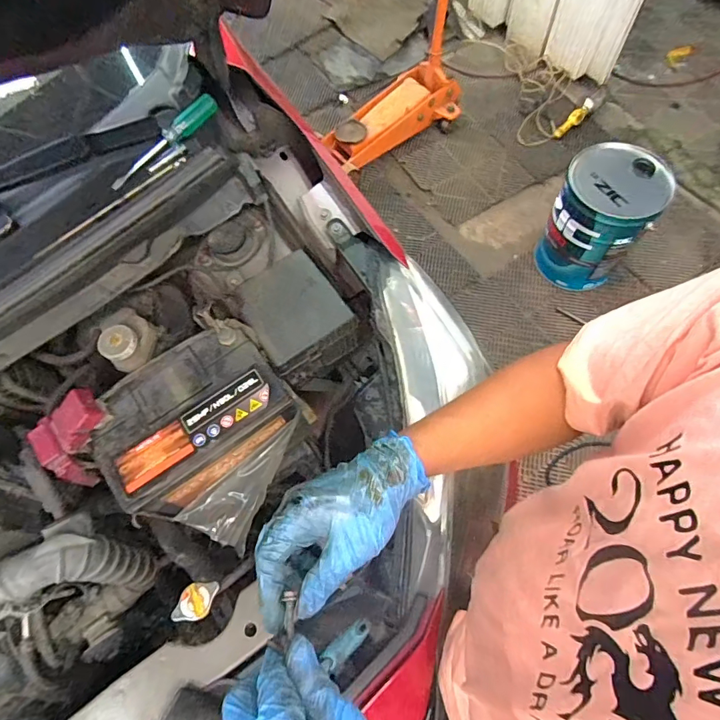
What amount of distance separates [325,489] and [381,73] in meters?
2.333

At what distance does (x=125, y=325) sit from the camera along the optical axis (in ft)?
2.346

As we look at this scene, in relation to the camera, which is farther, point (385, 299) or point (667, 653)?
point (385, 299)

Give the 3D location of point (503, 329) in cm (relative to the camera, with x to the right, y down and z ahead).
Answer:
(49.0, -10.4, 154.6)

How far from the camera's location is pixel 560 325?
153.4 centimetres

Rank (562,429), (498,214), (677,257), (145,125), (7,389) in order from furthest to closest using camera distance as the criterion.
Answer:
(498,214)
(677,257)
(7,389)
(145,125)
(562,429)

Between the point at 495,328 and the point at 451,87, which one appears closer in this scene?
the point at 495,328

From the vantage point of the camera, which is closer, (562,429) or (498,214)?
(562,429)

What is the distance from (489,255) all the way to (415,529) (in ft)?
4.252

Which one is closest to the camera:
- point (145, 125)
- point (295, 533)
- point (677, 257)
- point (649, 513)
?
point (649, 513)

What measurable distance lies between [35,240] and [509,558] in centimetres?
68.9

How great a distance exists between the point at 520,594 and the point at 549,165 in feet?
6.124

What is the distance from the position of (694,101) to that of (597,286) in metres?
0.968

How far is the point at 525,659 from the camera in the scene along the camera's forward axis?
0.320 metres

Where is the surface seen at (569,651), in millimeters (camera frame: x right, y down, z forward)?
(134, 186, 289)

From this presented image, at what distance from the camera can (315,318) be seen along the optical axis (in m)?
0.678

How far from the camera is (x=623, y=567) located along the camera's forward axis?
0.262 metres

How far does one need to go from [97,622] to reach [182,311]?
0.551 meters

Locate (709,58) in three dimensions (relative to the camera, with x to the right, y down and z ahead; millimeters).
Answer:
(1412, -1218, 1824)

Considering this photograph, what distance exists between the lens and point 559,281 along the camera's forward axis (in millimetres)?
1560

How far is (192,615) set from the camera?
0.583 m

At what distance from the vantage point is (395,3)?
2.327 metres

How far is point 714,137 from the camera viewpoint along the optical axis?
173.4 centimetres
